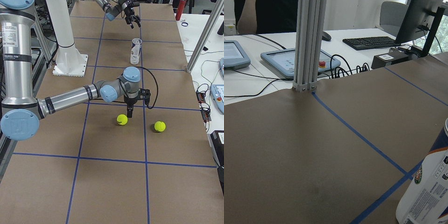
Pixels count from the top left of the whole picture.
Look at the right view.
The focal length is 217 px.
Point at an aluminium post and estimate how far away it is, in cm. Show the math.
Pixel: (309, 44)
Opposite edges: (296, 44), (320, 46)
Apparent span = √((320 - 296)² + (46 - 44)²) = 24 px
True span ≈ 6.5 cm
Depth = focal length · true span / apparent span = 217 · 6.5 / 24 = 58.8 cm
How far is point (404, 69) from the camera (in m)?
0.950
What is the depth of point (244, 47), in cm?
99.4
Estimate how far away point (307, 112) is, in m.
0.567
